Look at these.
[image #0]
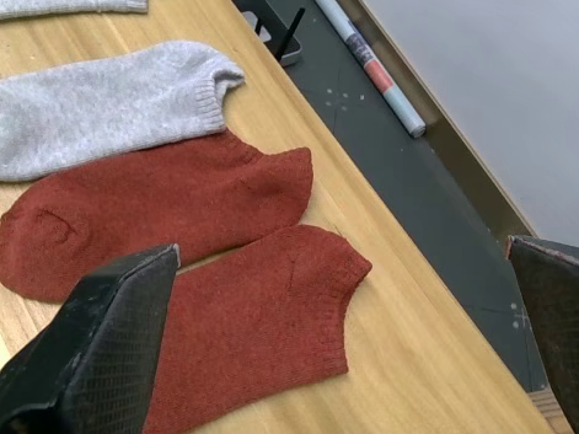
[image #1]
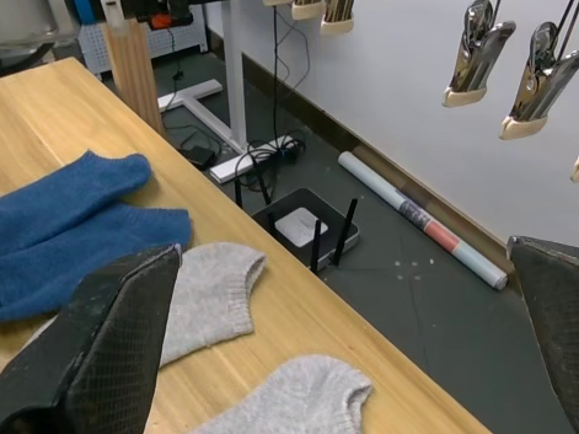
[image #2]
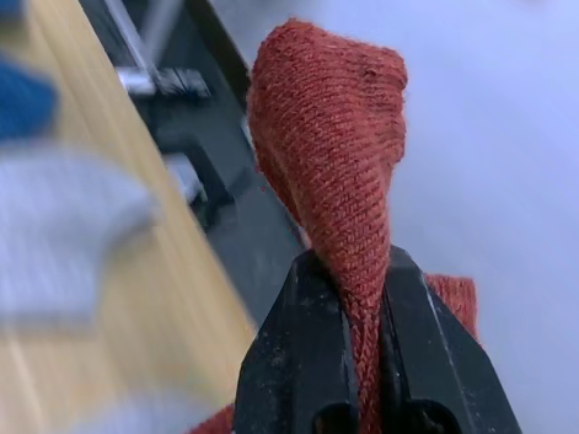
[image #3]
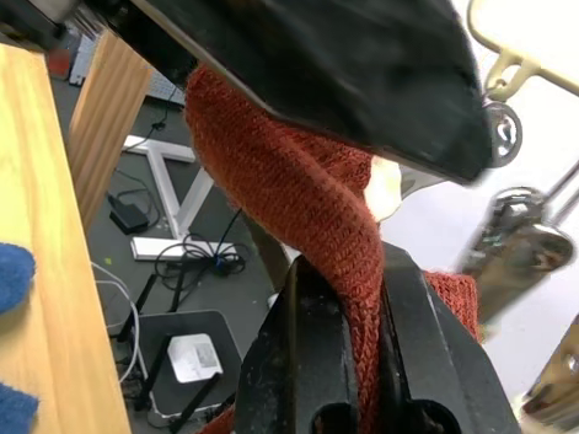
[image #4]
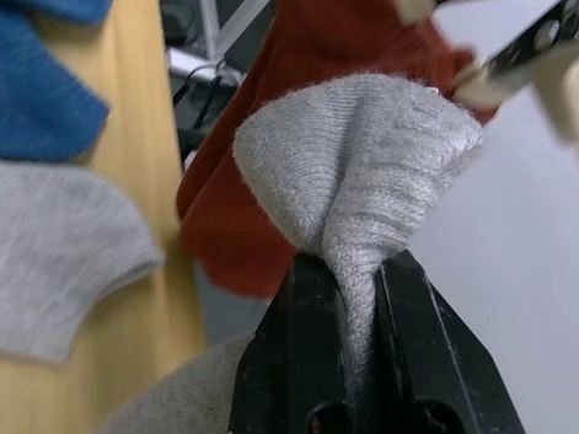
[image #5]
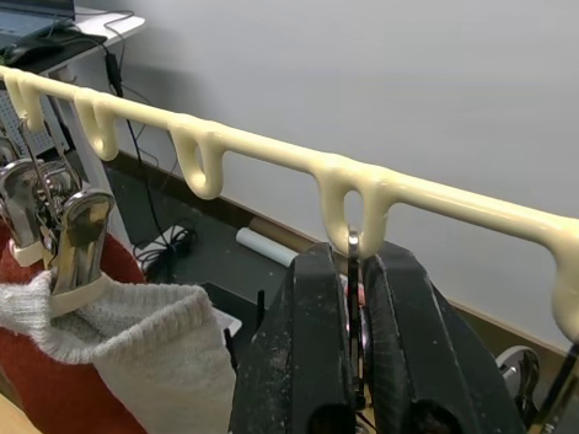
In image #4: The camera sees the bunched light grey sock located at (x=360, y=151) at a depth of 3.6in.
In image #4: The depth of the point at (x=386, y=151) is 3.5in.
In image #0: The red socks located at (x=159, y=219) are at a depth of 11.4in.
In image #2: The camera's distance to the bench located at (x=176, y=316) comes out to 9.2in.
